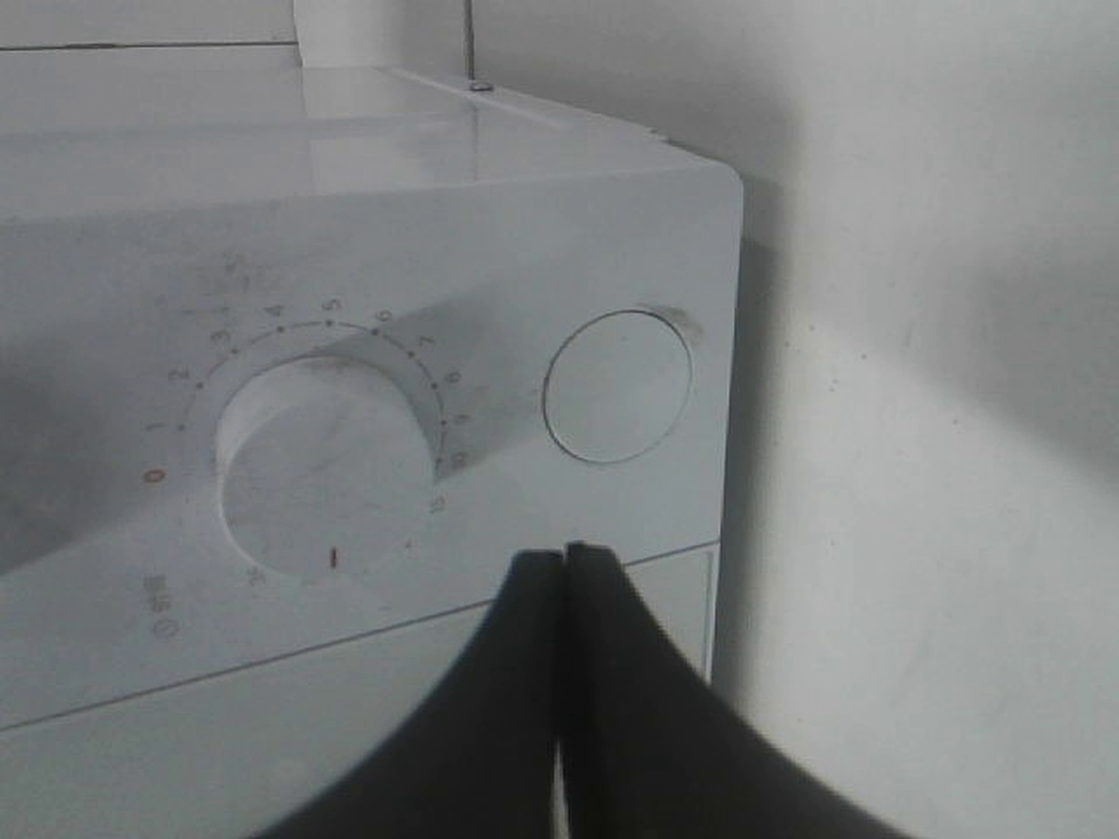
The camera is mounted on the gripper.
To get to the dial in this view, which way must the round button slide, left or right? -> left
Is the round button too wide to fit between gripper fingers that open to 20 millimetres? Answer yes or no. -> yes
